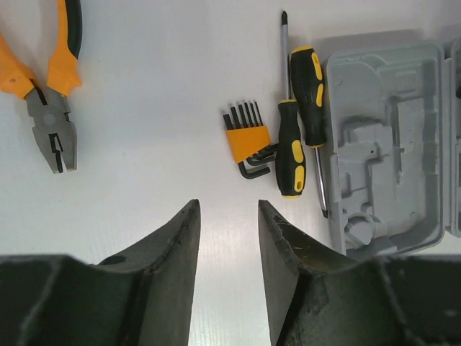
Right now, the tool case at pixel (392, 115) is 21.4 cm from the gripper tips.
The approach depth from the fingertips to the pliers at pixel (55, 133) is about 6.6 cm.
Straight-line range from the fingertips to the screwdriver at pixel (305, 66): 14.3 cm.
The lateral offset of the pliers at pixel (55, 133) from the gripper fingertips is 12.3 cm left.
